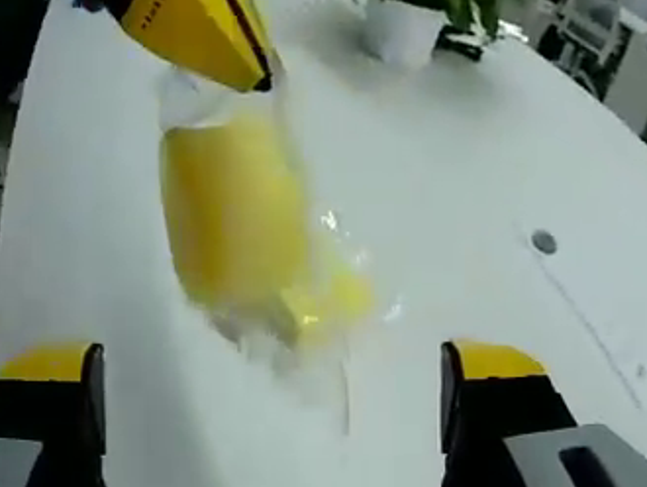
**Say whether the surface at (332, 427) is located less than 0.7 meters from the camera that shot this. Reply YES or NO.**
YES

**Please compare the surface at (306, 10) and the surface at (567, 374) and say which is nearer to the camera.**
surface at (567, 374)

**Is the surface at (557, 317) in front of the surface at (273, 438), as seen from the camera? Reply YES or NO.**
NO

**What distance is the surface at (418, 22) from the camera at? (Unit: m)**
0.632

**For this image, determine the depth of the surface at (261, 144). (Unit: m)**
0.143

**What's the length of the vector from the surface at (332, 427) to the surface at (273, 438)? (Unit: m)**
0.047

**Estimate the true distance between the surface at (418, 22) and the surface at (261, 144). (Unit: m)**
0.626

